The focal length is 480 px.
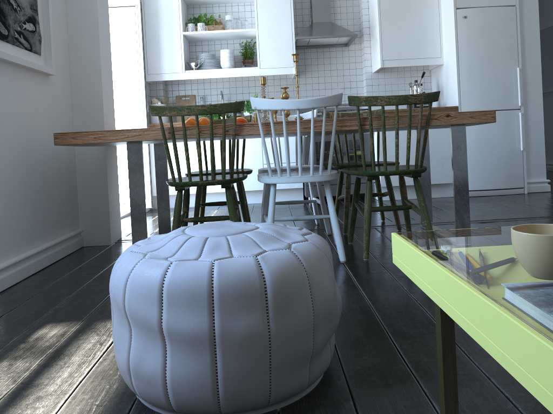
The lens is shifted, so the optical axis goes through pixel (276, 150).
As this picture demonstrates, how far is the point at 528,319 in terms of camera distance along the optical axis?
26.3 ft

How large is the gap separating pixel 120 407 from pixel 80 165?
223 cm

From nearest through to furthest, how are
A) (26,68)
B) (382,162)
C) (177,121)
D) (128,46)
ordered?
(26,68) → (382,162) → (177,121) → (128,46)

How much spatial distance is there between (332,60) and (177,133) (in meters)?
3.33

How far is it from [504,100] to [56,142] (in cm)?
395

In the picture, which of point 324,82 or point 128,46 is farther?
point 128,46

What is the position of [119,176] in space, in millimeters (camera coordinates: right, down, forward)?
(-4286, 713, 12946)

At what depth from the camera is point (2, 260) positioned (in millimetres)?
2212

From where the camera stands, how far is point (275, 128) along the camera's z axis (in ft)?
7.82

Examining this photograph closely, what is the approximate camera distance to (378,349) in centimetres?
137

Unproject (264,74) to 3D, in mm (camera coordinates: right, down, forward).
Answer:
(-127, -795, 4982)

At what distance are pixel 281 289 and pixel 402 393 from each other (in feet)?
1.32

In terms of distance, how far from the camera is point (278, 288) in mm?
1036

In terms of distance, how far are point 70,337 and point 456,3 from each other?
14.2 feet

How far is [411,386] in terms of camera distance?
1.15m

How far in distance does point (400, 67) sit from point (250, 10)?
1781mm

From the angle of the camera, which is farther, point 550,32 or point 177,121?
point 550,32

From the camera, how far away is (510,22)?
4537mm

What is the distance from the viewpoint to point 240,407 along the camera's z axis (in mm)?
1029

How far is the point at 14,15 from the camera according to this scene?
243cm

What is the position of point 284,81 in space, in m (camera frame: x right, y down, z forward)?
(0.09, -0.78, 5.36)

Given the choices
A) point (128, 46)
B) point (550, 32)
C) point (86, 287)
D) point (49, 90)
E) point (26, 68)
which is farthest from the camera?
point (128, 46)

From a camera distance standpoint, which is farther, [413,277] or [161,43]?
[161,43]
